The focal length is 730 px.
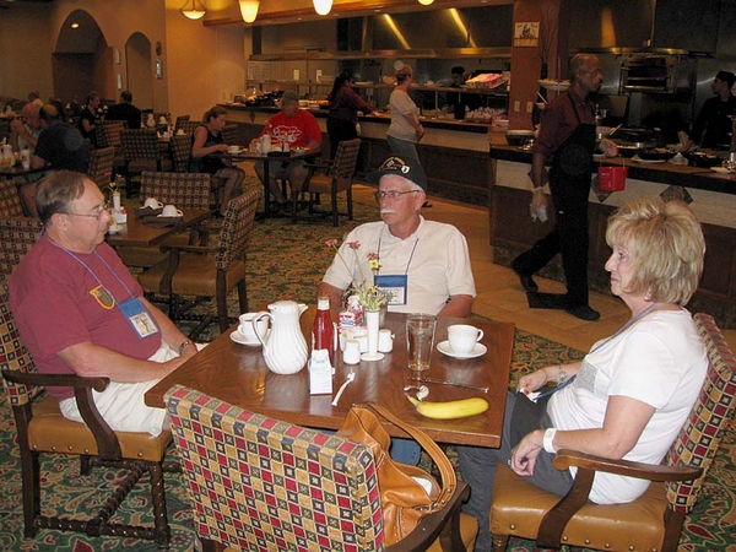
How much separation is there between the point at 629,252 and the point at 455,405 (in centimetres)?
64

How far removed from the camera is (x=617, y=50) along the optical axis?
30.2 ft

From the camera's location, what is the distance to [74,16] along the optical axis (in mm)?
18719

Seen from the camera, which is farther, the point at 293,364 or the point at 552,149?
the point at 552,149

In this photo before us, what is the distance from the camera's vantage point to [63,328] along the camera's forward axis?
7.77 ft

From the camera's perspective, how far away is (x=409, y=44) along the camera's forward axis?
1260 centimetres

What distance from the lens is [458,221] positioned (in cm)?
858

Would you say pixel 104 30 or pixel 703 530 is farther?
pixel 104 30

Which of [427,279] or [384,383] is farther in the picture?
[427,279]

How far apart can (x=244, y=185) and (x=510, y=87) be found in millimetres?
4437

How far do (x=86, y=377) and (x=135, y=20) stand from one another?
47.7 feet

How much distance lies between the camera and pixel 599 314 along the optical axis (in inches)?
209

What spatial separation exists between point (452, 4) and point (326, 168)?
3.37 m

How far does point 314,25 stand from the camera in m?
14.5

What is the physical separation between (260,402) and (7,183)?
4.54 metres

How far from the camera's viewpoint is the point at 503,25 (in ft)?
35.9

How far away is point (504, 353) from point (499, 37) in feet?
31.2

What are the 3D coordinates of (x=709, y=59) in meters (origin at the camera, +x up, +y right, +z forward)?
(2.77, 4.37, 9.38)

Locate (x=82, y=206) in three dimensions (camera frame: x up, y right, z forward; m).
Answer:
(0.24, -1.00, 2.57)

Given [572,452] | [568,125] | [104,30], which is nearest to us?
[572,452]

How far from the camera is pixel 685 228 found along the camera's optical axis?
1.97m

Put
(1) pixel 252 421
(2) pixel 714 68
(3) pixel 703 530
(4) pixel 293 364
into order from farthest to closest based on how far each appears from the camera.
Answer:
1. (2) pixel 714 68
2. (3) pixel 703 530
3. (4) pixel 293 364
4. (1) pixel 252 421

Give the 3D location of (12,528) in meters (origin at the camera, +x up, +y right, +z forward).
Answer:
(-0.95, -1.34, 2.76)
